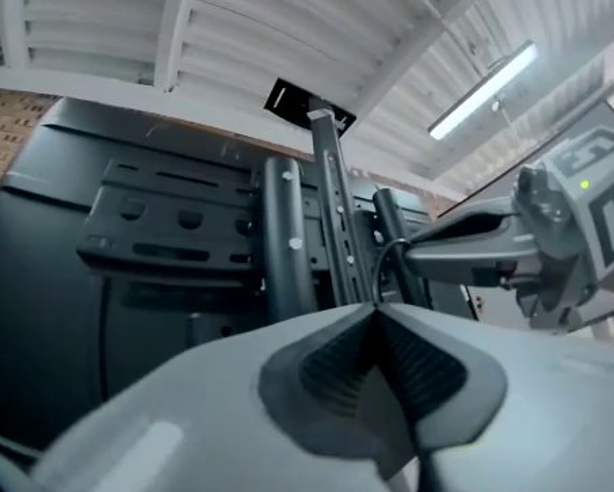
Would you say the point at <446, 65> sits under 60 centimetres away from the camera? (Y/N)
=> N.
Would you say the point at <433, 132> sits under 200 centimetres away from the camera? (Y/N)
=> Y.
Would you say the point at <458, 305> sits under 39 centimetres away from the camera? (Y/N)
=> N.
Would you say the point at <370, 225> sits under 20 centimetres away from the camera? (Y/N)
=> N.
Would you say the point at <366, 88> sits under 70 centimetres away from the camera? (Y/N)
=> N.
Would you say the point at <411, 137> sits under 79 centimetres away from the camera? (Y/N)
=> N.
